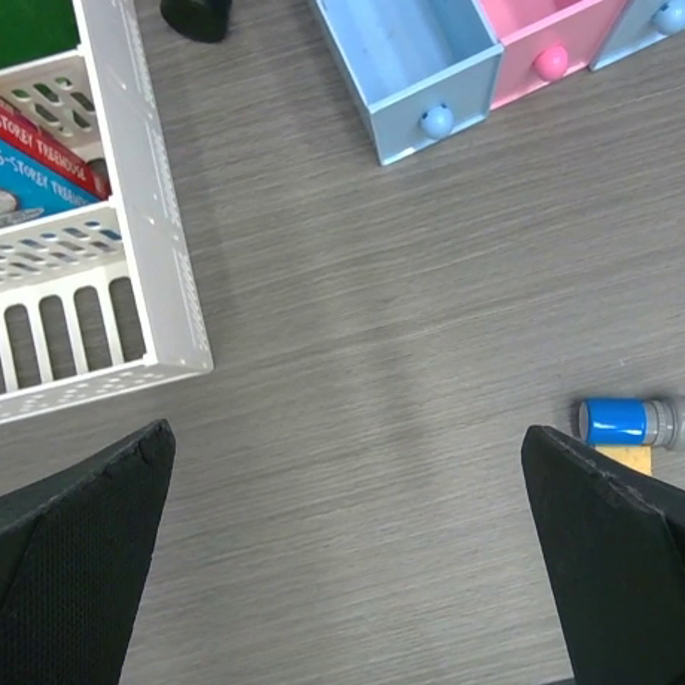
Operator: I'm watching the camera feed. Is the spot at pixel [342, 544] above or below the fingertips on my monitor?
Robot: below
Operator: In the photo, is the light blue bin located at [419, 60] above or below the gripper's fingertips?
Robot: above
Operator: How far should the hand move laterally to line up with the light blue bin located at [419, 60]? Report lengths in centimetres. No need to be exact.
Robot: right 4 centimeters
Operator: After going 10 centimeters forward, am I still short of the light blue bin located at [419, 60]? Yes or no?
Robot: yes
